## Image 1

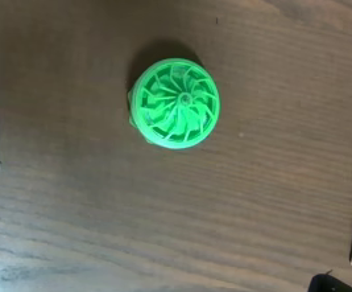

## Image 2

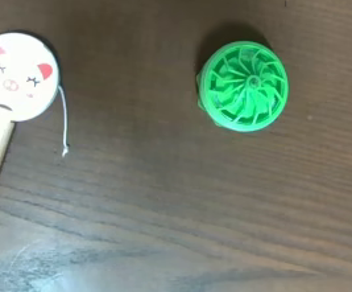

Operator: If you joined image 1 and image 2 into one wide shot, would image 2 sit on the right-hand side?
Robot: no
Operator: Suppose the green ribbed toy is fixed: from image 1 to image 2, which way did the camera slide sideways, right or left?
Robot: left
